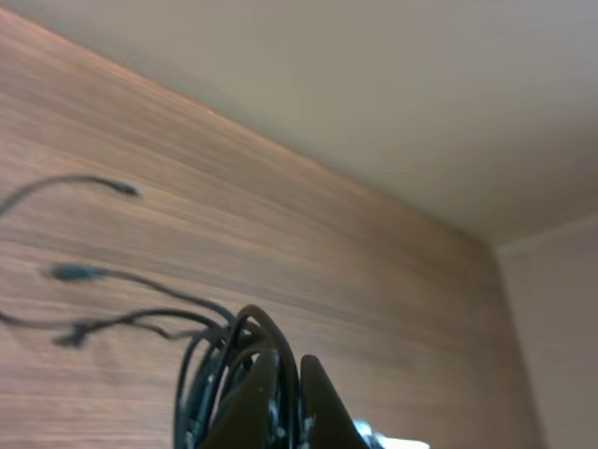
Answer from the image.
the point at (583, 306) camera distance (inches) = 31.1
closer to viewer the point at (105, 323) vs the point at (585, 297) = point at (105, 323)
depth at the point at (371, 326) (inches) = 22.7
